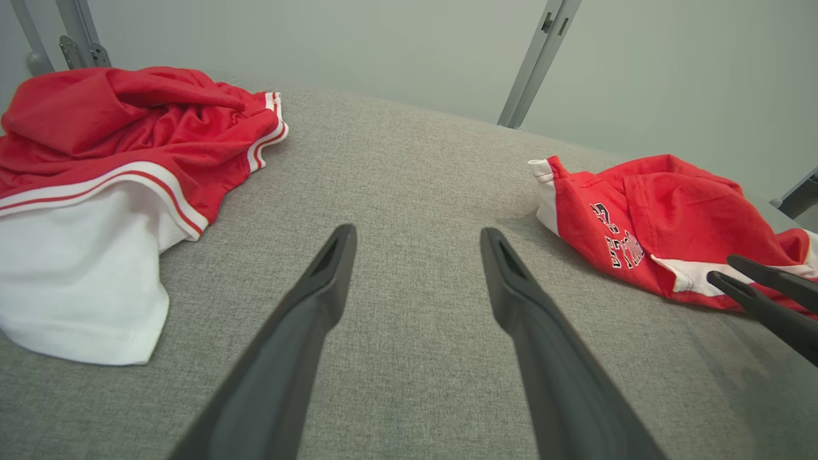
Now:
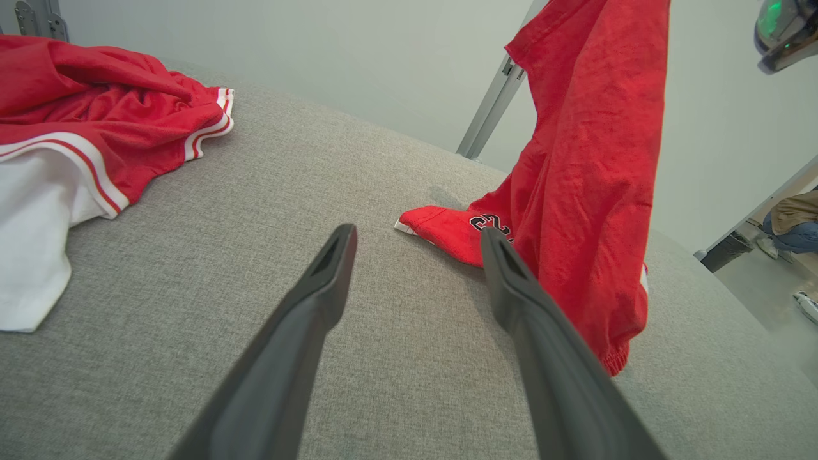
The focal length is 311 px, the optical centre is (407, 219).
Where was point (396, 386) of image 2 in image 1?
[499, 384]
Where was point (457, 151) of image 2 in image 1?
[499, 121]
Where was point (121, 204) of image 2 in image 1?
[202, 225]
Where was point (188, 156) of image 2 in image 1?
[252, 167]
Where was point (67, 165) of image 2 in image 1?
[147, 193]
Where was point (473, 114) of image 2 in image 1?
[513, 80]
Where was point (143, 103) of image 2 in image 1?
[202, 120]
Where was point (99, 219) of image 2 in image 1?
[184, 242]
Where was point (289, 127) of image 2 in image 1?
[338, 123]
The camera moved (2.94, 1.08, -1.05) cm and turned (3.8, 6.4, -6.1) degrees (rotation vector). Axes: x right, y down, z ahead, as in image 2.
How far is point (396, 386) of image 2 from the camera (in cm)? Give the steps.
In image 1: (499, 384)
Lens distortion: small
With the camera's turn undone = (499, 384) rotated by (-3.8, -6.4, 6.1) degrees = (446, 414)
Disparity in x = 446 − 396 = 50 px
Pixels from centre = 446 − 407 = 39 px
Depth = (focal length × move right − pixels from centre × move ahead) ÷ disparity = (311 × 2.94 − 39 × (-1.05)) ÷ 50 = (914.34 − (-40.95)) ÷ 50 = 955.29 ÷ 50 = 19.1 cm
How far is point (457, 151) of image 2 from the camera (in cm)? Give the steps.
In image 1: (499, 121)
Lens distortion: small
With the camera's turn undone = (499, 121) rotated by (-3.8, -6.4, 6.1) degrees = (469, 154)
Disparity in x = 469 − 457 = 12 px
Pixels from centre = 469 − 407 = 62 px
Depth = (focal length × move right − pixels from centre × move ahead) ÷ disparity = (311 × 2.94 − 62 × (-1.05)) ÷ 12 = (914.34 − (-65.1)) ÷ 12 = 979.44 ÷ 12 = 81.6 cm
